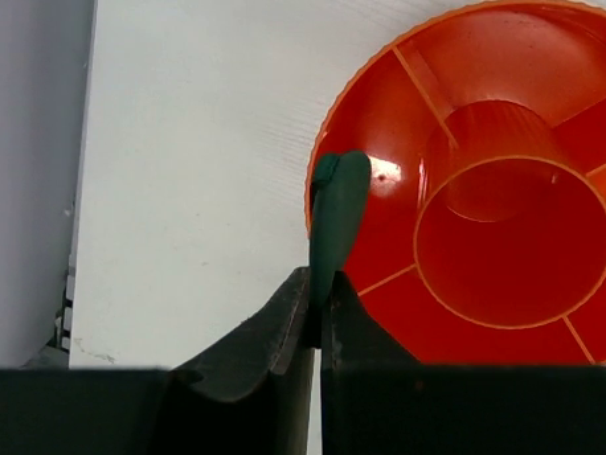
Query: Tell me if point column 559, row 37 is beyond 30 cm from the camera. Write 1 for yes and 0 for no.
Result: 0
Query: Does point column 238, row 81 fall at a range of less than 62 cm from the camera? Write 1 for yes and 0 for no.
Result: 1
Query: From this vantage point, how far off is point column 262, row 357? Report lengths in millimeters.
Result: About 83 mm.
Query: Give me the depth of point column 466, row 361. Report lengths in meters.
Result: Roughly 0.206 m.
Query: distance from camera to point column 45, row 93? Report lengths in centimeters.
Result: Looks like 32.3 cm.
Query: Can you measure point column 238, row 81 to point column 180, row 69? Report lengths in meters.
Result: I get 0.034 m.
